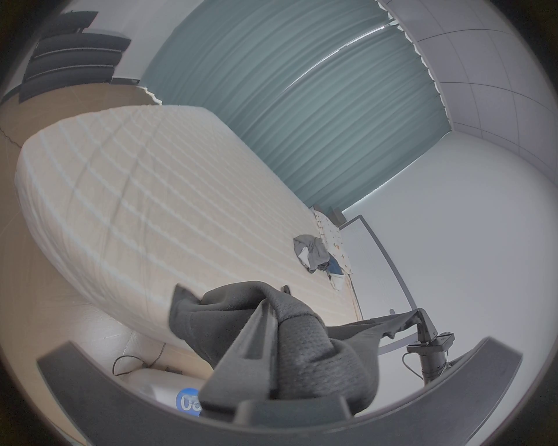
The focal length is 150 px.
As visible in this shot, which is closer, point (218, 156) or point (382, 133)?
point (218, 156)

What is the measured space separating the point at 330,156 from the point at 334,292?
149.7 cm

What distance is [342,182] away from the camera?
186.5 centimetres

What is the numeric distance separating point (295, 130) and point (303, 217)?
0.99m

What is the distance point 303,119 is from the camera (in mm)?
1451

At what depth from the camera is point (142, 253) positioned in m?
0.27

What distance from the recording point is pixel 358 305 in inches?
43.43

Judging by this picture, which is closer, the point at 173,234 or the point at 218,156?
the point at 173,234

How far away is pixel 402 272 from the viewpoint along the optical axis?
3.303ft

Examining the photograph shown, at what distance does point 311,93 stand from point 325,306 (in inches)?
75.73

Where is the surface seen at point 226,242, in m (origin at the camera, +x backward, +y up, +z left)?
(-0.502, -0.068, 0.179)

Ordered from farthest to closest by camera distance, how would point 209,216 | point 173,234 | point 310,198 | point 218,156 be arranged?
point 310,198, point 218,156, point 209,216, point 173,234

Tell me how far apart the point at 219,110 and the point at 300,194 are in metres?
1.46

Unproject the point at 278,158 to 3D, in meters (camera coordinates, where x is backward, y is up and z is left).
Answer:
(-1.722, 0.771, -0.004)

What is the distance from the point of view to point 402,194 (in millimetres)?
1472

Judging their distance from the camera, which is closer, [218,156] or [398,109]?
[218,156]

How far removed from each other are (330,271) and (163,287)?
98.5 cm

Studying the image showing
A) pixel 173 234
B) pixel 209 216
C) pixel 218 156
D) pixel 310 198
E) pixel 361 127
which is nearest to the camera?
pixel 173 234

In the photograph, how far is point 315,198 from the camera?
6.660ft

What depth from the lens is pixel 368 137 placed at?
4.900 ft

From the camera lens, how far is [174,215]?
38.9 centimetres

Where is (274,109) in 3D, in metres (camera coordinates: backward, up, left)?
(-1.400, 1.228, 0.037)

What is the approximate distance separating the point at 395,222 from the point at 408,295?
0.79 m
